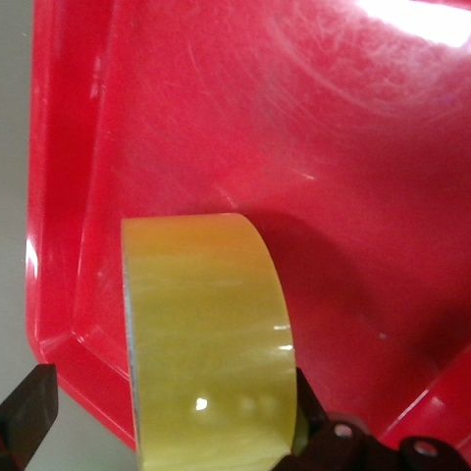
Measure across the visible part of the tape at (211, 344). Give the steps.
Physical size ~ 5.3 cm
Edges: (128, 348), (292, 339)
Apparent size = sqrt((292 - 128)**2 + (348 - 339)**2) = 164 px
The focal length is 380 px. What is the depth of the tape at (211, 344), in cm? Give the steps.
Distance = focal length * physical size / apparent size = 380 * 5.3 / 164 = 12.3 cm
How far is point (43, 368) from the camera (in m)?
0.142
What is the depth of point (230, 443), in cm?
12.0
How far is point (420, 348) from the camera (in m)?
0.167
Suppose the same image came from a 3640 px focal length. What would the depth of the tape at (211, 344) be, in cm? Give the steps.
Distance = focal length * physical size / apparent size = 3640 * 5.3 / 164 = 117.6 cm
